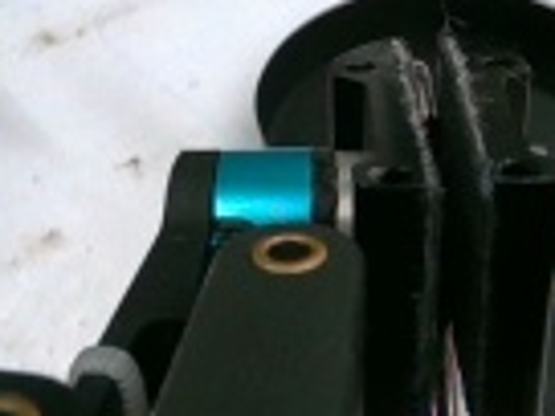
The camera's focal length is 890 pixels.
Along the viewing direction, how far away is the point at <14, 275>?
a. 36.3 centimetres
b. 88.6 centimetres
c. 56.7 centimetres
a
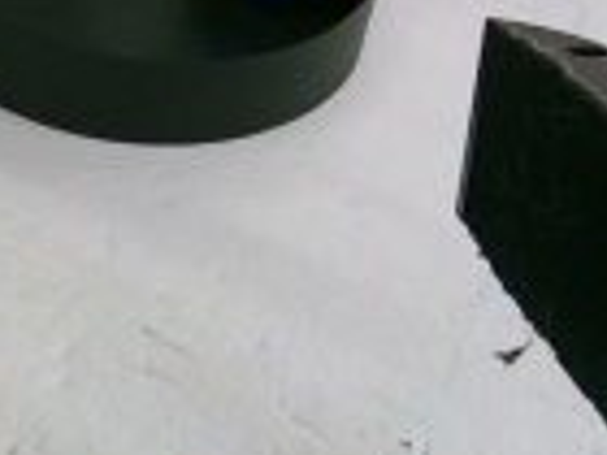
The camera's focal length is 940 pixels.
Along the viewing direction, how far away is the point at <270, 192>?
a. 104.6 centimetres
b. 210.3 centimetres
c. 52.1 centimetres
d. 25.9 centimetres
d
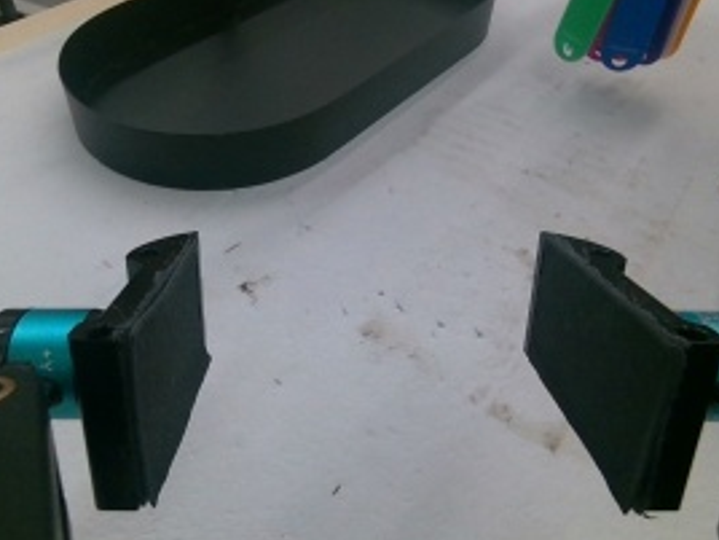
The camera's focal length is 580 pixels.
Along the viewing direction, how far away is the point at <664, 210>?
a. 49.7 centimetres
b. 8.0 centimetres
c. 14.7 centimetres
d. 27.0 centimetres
d
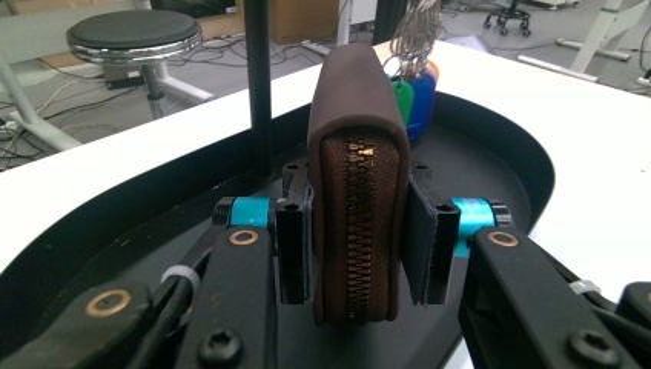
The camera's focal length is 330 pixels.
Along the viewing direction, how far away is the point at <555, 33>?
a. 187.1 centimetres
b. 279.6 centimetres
b
